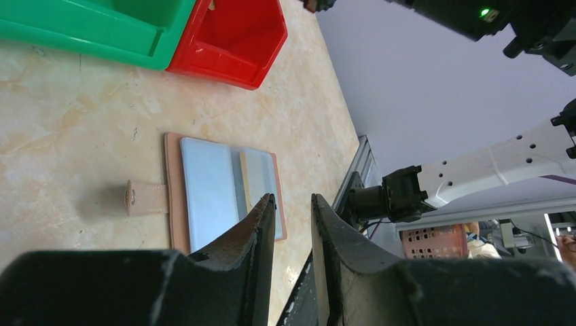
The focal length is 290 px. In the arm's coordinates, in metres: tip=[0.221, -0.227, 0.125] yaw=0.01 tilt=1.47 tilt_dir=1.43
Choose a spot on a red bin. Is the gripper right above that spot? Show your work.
Red bin: at (234, 35)
Where the gripper would land: (154, 236)
Gap right in the picture ≈ 0.018 m
Gap up in the picture ≈ 0.216 m
Picture right, in the arm's axes = (cos(yaw), sin(yaw)) = (cos(0.01), sin(0.01)) = (1.000, 0.010)
Picture up, in the arm's axes = (-sin(yaw), cos(yaw)) = (-0.010, 1.000)
Move = gap right × picture right + gap up × picture up = 0.018 × (1.000, 0.010) + 0.216 × (-0.010, 1.000) = (0.016, 0.216) m
New position = tip + move = (0.221, -0.227) + (0.016, 0.216) = (0.237, -0.011) m
Length of the move = √(0.016² + 0.216²) = 0.217 m
Lined up (within 0.02 m)? 0.217 ≥ 0.02, so no
